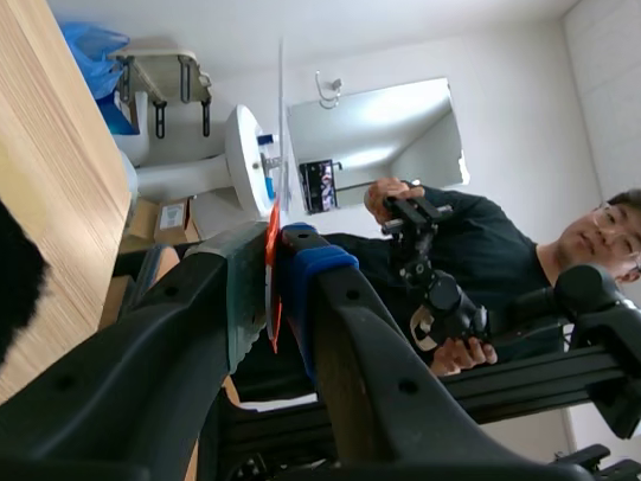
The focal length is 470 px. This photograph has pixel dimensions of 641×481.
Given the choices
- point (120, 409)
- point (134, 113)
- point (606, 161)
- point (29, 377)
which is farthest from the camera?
point (606, 161)

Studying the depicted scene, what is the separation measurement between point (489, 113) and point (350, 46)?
2.636ft

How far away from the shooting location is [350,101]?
8.115 ft

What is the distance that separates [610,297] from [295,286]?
860 millimetres

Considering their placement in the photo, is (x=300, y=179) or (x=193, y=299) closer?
(x=193, y=299)

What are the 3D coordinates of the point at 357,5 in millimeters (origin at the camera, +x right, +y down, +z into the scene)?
(154, -991, 1911)

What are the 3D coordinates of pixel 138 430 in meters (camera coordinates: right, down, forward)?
(-0.025, 0.026, 0.065)

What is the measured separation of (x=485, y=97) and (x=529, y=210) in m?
0.630

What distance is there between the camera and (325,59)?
239.0cm

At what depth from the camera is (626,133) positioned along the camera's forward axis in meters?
2.098

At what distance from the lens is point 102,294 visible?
0.445 metres

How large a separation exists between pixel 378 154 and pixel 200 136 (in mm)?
1155

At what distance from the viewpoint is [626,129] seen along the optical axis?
2091mm

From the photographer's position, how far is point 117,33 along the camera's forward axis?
1.787 meters

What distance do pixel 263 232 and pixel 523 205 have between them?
2.540 metres

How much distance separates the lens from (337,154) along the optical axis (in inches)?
117.14

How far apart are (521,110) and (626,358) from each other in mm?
1971

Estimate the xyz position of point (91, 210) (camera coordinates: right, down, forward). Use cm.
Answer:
(-22.4, -3.0, 45.0)

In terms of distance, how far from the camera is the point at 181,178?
224.6 centimetres

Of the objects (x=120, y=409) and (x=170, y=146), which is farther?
(x=170, y=146)

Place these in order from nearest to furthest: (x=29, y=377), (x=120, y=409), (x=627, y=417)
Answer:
(x=120, y=409) → (x=29, y=377) → (x=627, y=417)

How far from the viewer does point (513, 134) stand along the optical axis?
2.393 m

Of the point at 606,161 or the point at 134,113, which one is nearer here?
the point at 134,113
